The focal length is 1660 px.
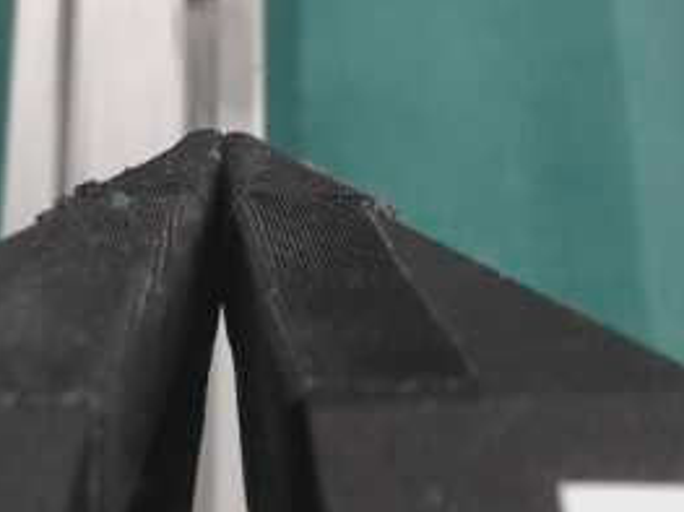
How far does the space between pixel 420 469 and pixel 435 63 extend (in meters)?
0.36

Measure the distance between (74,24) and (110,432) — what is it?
13.74 inches

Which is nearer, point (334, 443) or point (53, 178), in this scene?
point (334, 443)

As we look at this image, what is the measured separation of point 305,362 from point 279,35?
1.159 feet

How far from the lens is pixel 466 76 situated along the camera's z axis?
41.6 cm

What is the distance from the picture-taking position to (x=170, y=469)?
9.6 cm

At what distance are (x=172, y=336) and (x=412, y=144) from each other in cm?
31.7

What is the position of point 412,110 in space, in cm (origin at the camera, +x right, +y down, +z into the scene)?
(1.7, -3.6, 41.2)

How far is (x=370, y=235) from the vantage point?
0.09 m

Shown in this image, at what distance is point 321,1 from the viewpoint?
1.391 feet

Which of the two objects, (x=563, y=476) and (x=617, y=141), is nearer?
(x=563, y=476)

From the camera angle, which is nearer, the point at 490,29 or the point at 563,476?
the point at 563,476

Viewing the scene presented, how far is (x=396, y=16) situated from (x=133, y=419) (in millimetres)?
352

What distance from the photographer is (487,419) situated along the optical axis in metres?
0.06

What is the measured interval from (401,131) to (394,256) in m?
0.32

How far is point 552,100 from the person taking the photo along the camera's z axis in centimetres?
41.5

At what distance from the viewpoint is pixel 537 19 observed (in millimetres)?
425

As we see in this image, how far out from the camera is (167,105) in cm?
39.8

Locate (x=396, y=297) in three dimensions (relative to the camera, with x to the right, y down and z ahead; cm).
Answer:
(0.3, 0.2, 8.0)

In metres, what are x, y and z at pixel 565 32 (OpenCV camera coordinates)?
(0.057, -0.057, 0.423)

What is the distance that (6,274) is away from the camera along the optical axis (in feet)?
0.27
